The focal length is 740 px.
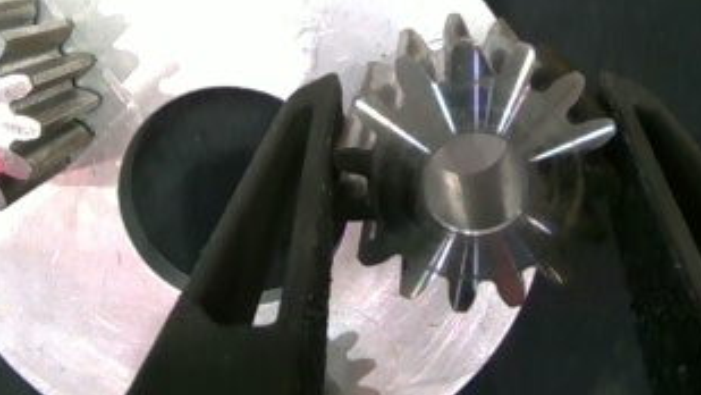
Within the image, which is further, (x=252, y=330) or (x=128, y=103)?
(x=128, y=103)

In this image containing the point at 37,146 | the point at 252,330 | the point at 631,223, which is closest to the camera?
the point at 252,330

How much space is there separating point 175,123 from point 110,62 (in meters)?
0.019

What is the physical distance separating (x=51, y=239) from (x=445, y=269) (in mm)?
101

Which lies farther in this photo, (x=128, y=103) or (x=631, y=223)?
(x=128, y=103)

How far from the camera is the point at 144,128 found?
16.2cm

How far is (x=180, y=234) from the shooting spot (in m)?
0.174

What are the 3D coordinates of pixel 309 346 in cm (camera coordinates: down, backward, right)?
(1.6, -8.0, -0.4)

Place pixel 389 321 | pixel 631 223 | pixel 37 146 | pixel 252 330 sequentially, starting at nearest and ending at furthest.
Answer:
1. pixel 252 330
2. pixel 631 223
3. pixel 37 146
4. pixel 389 321

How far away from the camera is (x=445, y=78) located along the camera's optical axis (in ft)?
0.331

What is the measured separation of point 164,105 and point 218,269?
85 mm

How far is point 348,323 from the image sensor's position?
0.564 ft

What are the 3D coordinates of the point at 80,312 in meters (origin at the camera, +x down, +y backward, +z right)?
(0.026, -0.174, -0.061)

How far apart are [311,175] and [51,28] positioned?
0.078m

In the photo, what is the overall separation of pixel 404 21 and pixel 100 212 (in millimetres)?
78

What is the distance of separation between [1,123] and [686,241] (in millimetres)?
112

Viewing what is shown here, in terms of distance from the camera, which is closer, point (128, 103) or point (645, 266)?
point (645, 266)

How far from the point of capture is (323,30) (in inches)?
5.90

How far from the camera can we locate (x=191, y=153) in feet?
0.549

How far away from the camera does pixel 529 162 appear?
100 millimetres

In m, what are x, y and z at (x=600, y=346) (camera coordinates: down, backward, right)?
(0.036, -0.177, 0.060)

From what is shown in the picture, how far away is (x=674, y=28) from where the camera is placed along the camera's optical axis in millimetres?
152

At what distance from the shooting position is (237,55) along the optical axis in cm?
15.3
